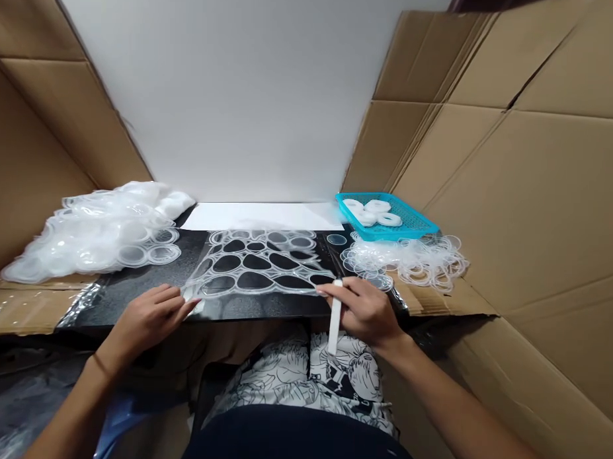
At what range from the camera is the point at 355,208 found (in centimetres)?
67.6

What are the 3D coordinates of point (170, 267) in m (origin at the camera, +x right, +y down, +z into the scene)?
(-0.303, 0.113, 0.436)

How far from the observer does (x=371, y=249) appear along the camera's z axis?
54.1 centimetres

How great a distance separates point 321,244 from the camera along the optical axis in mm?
559

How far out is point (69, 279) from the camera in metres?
0.359

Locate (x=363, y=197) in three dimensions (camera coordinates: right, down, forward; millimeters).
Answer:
(192, -144, 721)

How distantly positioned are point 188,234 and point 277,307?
34.4 centimetres

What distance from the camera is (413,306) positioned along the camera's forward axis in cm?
43.4

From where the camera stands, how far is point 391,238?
568 millimetres

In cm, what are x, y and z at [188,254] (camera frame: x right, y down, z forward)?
(-28.1, 7.8, 47.0)

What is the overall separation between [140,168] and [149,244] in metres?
0.292

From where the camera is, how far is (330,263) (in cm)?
50.9

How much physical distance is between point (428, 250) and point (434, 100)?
1.571 ft

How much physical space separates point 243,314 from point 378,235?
40.6cm

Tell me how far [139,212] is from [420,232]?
71.1 cm

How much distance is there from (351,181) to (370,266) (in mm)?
375

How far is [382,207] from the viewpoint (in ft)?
2.341

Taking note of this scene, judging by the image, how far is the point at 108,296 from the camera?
0.364 meters
